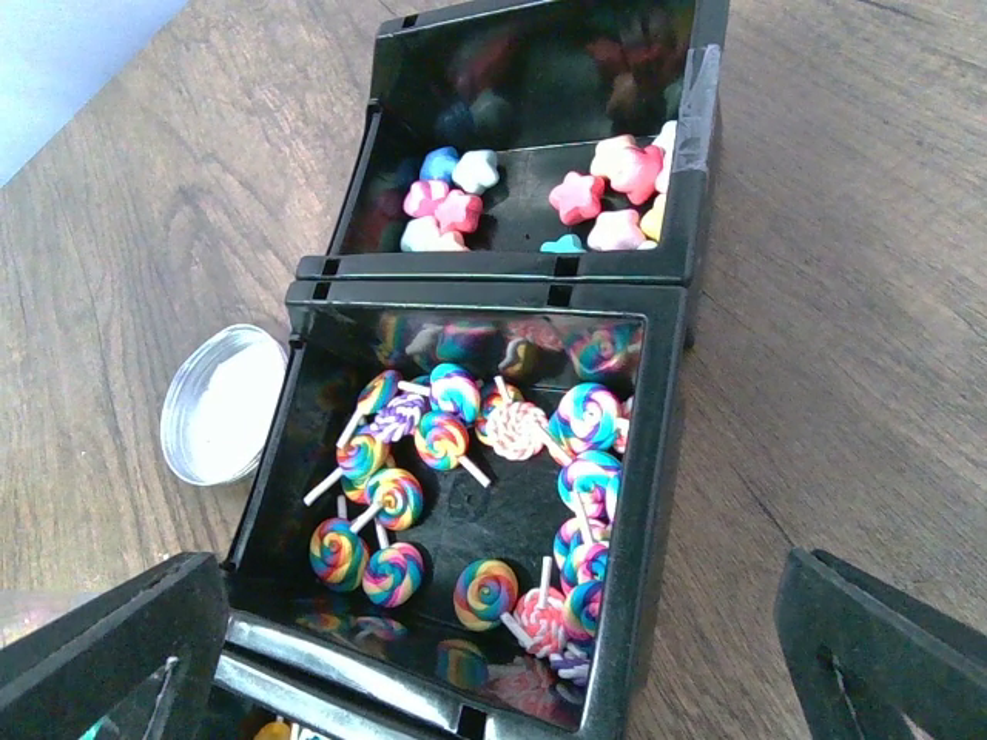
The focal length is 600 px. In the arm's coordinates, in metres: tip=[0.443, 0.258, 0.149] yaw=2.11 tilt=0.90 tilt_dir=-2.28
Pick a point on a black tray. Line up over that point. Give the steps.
Black tray: at (437, 677)
Spot straight below the gripper: (586, 600)
Gap right in the image ~ -0.043 m
Gap up in the image ~ -0.019 m
Image right, in the arm's axes = (cos(yaw), sin(yaw)) = (cos(2.11), sin(2.11)) = (-0.513, 0.858)
Image up, in the arm's axes = (-sin(yaw), cos(yaw)) = (-0.858, -0.513)
Move = gap right * image right + gap up * image up = -0.043 * (-0.513, 0.858) + (-0.019) * (-0.858, -0.513) = (0.038, -0.027) m
Target = tip + move = (0.443, 0.258) + (0.038, -0.027) = (0.481, 0.231) m
Distance to move = sqrt(0.038**2 + (-0.027)**2) = 0.047 m
Lined up before the move (within 0.02 m)? 0.047 >= 0.02, so no
